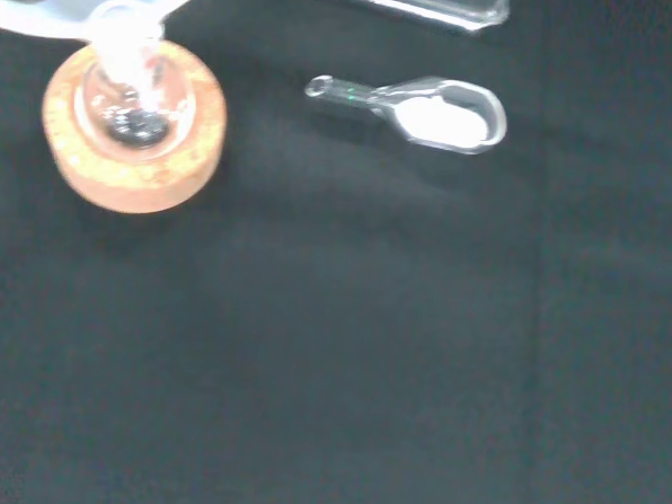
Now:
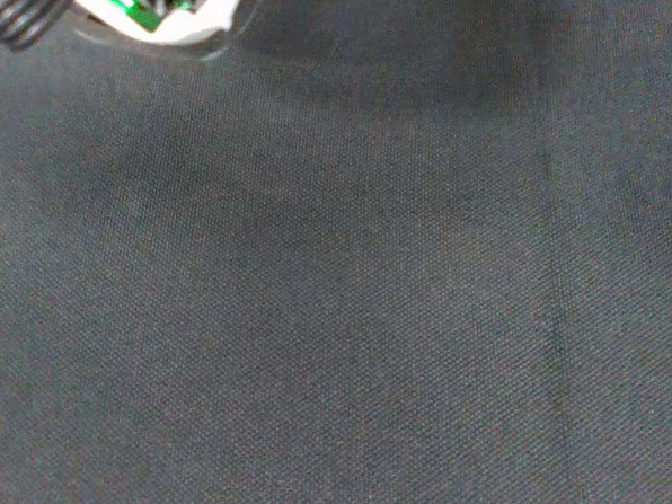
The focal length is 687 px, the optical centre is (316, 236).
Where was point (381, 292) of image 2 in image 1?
[480, 288]
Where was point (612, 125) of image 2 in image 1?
[568, 230]
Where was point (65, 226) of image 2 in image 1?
[359, 246]
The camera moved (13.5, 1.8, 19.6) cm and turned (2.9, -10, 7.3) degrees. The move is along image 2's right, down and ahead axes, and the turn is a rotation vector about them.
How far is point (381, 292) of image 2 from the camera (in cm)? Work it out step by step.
Match in image 1: (480, 288)
Lens distortion: small
Corrected for the turn = (480, 288) rotated by (-2.9, 10, -7.3) degrees = (623, 297)
Disparity in x = 623 - 381 = 242 px
Pixels from centre = 623 - 316 = 307 px
Depth = (focal length × move right - pixels from centre × move ahead) / disparity = (687 × 13.5 - 307 × 19.6) / 242 = (9274.5 - 6017.2) / 242 = 3257.3 / 242 = 13.5 cm
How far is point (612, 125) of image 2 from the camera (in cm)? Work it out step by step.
Match in image 1: (568, 230)
Lens distortion: small
Corrected for the turn = (568, 230) rotated by (-2.9, 10, -7.3) degrees = (714, 223)
Disparity in x = 714 - 612 = 102 px
Pixels from centre = 714 - 316 = 398 px
Depth = (focal length × move right - pixels from centre × move ahead) / disparity = (687 × 13.5 - 398 × 19.6) / 102 = (9274.5 - 7800.8) / 102 = 1473.7 / 102 = 14.4 cm
